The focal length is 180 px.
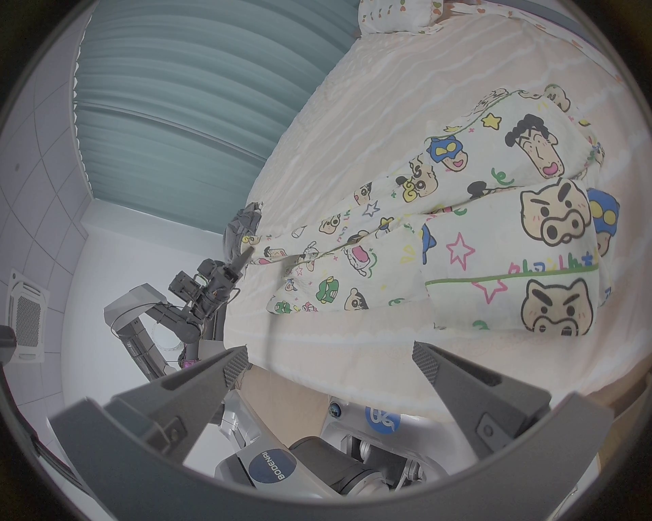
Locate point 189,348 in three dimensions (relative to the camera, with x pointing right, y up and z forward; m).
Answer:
(-1.801, -1.162, 1.827)

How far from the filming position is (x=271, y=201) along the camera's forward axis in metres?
0.77

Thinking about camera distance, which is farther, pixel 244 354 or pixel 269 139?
pixel 269 139

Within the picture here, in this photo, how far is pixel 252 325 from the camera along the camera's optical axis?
1.960 feet

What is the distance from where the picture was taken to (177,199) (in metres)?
1.80

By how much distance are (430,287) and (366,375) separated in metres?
0.14

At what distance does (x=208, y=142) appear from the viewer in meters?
1.26

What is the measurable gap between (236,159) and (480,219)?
1.99 meters

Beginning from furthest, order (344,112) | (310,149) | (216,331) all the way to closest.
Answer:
(216,331)
(310,149)
(344,112)

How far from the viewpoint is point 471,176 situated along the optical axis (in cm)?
12.0

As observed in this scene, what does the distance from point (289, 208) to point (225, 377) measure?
20.74 inches

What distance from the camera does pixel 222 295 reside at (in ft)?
1.13

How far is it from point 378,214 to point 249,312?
0.64 metres

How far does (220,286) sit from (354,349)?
11.63 inches

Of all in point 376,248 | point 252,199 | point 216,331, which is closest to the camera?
point 376,248

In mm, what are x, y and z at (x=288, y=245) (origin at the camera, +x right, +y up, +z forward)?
(-72, 30, 341)

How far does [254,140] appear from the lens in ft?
4.48

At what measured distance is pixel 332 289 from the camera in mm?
270

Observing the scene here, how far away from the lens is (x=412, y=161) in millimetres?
201

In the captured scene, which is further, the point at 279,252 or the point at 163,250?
the point at 163,250

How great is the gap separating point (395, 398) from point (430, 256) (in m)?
0.16

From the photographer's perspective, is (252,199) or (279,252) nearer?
(279,252)

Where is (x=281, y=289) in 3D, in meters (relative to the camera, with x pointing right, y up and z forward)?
(-0.101, -0.065, 0.396)
